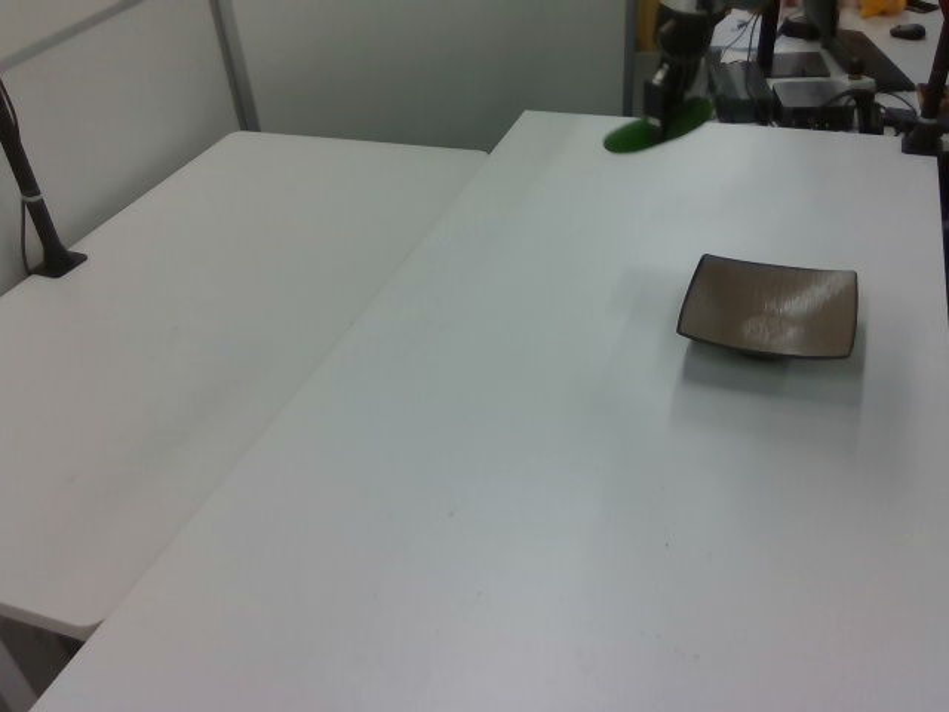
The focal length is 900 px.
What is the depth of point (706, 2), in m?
1.069
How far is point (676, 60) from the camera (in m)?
1.136
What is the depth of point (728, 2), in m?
0.971
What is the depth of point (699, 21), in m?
1.098
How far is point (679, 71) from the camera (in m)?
1.154
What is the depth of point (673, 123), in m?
1.245
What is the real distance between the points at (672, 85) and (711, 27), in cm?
8.5
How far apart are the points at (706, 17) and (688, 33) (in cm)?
3.2
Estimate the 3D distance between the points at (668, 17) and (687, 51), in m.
0.048
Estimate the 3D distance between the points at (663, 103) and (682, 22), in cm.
10.0
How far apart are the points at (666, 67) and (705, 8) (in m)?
0.090
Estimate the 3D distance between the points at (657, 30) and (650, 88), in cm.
7.0
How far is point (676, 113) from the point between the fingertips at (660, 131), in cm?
3.1
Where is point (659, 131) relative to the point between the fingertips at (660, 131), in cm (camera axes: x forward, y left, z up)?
-3.2, 0.9, -0.8
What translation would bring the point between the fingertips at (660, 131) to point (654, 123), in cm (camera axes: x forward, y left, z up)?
-3.8, 1.6, 0.0
